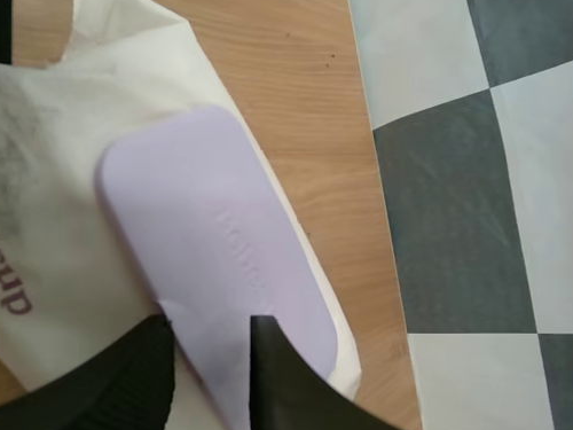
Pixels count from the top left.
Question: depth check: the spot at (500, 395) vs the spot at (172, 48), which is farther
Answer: I think the spot at (500, 395).

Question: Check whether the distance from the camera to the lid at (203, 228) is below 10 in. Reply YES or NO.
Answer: YES.

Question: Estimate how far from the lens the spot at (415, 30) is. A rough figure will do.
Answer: Close to 13 in.

